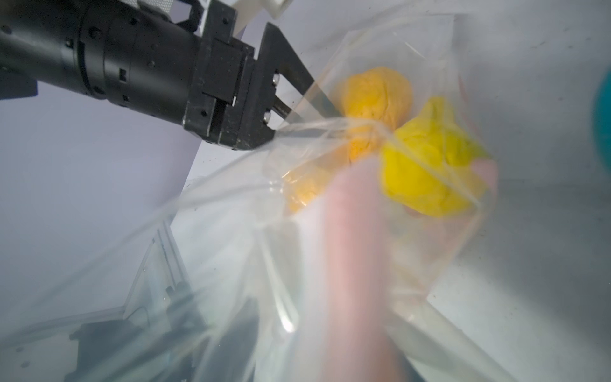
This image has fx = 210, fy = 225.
Is the target, the bright yellow fruit at <374, 94>, left or right of where the fingers are? right
Question for the scene: gripper goes 7.6 cm ahead in its facing direction — is the bright yellow fruit at <374, 94> still beyond it? Answer yes or no. yes
I want to point straight at the bright yellow fruit at <374, 94>. In my camera view, up or down? up
